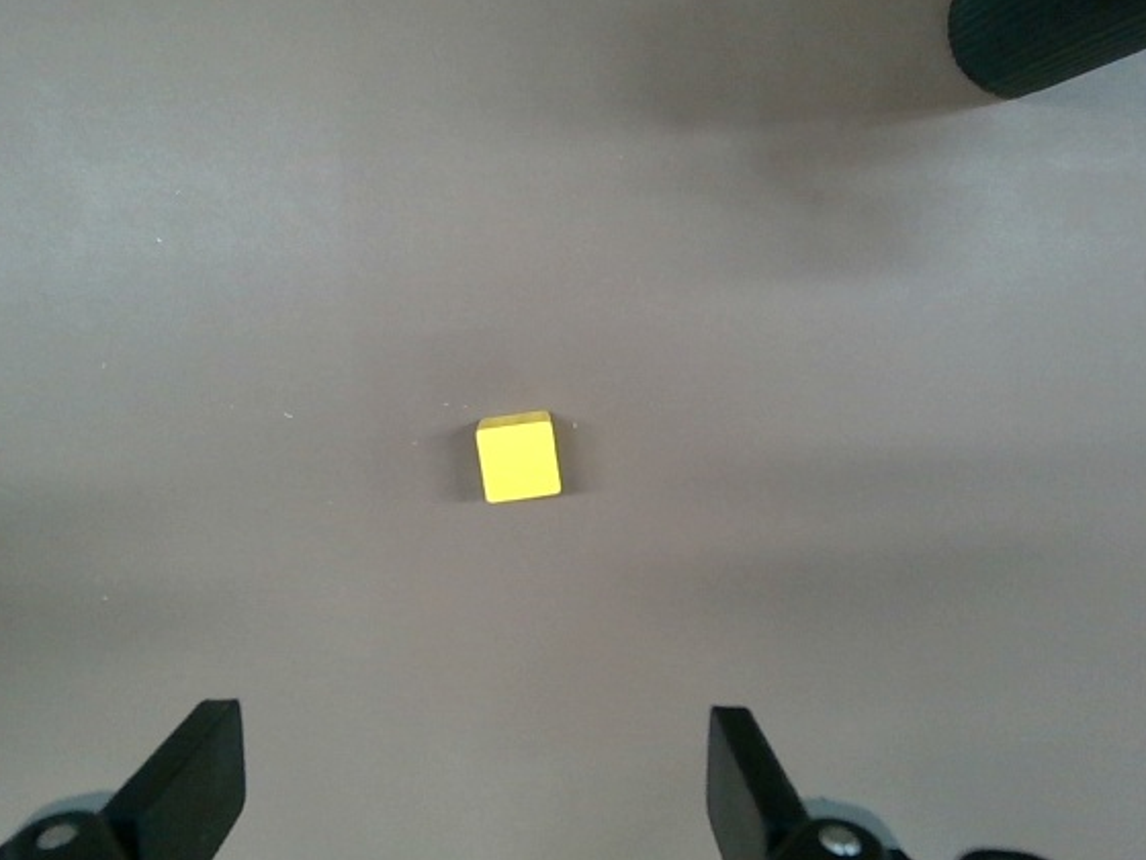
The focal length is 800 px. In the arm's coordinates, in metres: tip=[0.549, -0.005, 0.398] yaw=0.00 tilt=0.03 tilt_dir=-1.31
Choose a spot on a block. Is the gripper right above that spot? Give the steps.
Block: pixel (516, 455)
Going straight down, the gripper lands at: (509, 451)
Error right in the picture ≈ 0.005 m
Error up in the picture ≈ -0.003 m
Picture right, in the arm's axes = (cos(yaw), sin(yaw)) = (cos(0.00), sin(0.00)) = (1.000, 0.000)
Picture up, in the arm's axes = (-sin(yaw), cos(yaw)) = (0.000, 1.000)
Move = error right × picture right + error up × picture up = 0.005 × (1.000, 0.000) + (-0.003) × (0.000, 1.000) = (0.005, -0.003) m
Goal = tip + move = (0.549, -0.005) + (0.005, -0.003) = (0.554, -0.008) m
Length of the move = √(0.005² + (-0.003)²) = 0.006 m
Lined up (within 0.02 m)? 0.006 < 0.02, so yes
